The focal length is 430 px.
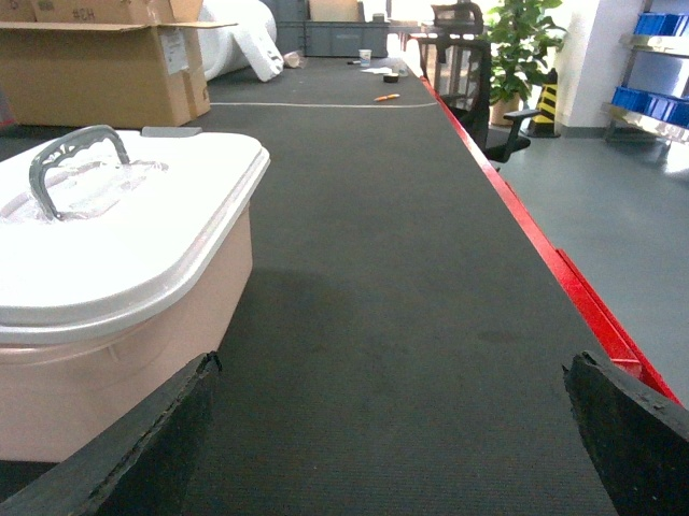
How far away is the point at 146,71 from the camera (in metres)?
1.08

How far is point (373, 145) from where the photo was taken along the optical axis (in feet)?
3.44

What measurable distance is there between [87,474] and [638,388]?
100mm

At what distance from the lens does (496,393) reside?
373mm

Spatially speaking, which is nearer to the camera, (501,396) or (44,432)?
(44,432)

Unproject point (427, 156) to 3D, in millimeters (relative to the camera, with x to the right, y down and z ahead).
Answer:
(173, -251, 975)

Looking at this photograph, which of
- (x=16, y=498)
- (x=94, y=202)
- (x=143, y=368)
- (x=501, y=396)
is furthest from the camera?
(x=501, y=396)

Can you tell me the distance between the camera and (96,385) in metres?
0.24

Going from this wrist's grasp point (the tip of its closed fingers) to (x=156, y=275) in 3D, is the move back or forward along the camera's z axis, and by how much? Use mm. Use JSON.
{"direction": "forward", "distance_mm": 134}

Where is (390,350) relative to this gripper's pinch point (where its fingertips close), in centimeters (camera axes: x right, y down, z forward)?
(2.9, 5.9, 31.8)

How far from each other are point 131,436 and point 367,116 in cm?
135.1

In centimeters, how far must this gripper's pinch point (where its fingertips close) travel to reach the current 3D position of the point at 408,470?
24.8

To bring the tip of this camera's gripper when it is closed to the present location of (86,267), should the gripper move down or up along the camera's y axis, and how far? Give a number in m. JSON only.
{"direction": "up", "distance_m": 0.023}

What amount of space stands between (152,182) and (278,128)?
88.3cm

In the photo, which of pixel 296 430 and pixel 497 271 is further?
pixel 497 271

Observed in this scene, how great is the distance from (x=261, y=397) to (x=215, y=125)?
103.1 centimetres

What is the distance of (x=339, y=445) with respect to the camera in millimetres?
329

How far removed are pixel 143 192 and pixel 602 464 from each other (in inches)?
13.46

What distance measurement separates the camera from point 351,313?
46.9 cm

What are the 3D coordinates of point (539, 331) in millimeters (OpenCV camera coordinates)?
(195, 68, 445)

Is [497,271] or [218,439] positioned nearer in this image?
[218,439]

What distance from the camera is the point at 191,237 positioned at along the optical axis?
0.905 ft

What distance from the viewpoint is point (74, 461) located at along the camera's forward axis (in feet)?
0.22

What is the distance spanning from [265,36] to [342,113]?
37.48 inches

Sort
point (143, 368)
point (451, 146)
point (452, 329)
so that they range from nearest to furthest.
point (143, 368)
point (452, 329)
point (451, 146)

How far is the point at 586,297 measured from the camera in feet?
1.62

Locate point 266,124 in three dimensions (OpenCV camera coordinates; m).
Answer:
(-0.243, -0.409, 1.232)
